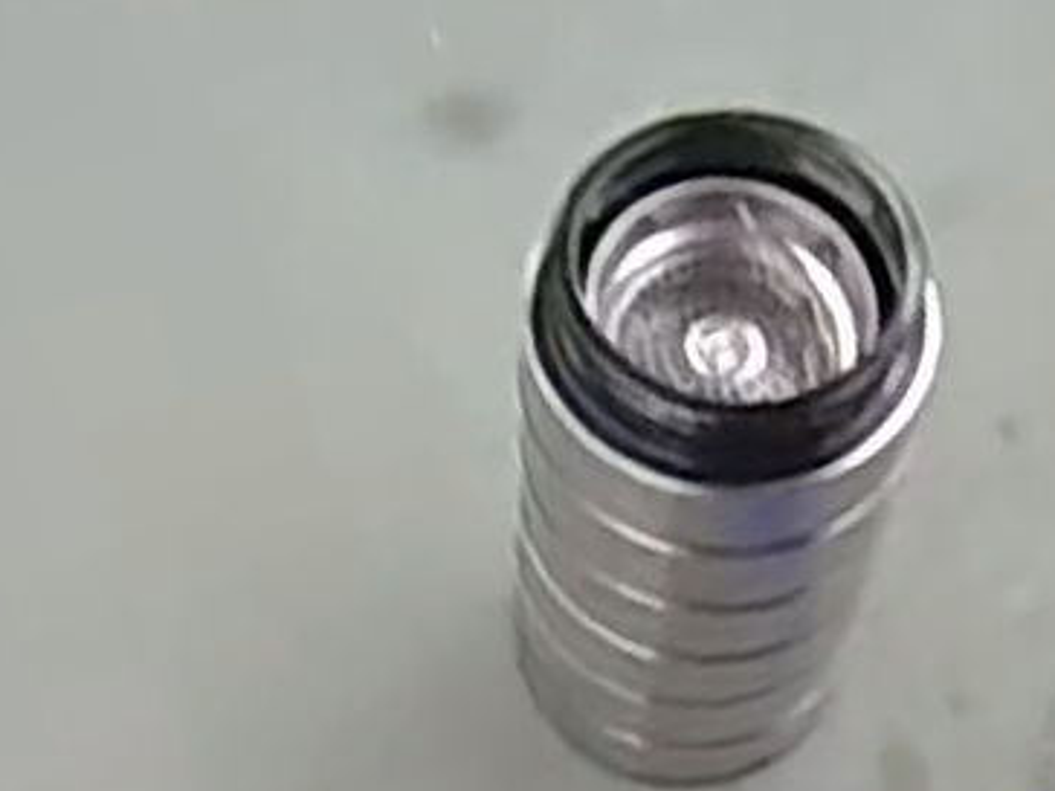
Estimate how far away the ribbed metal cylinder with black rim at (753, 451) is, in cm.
39.3
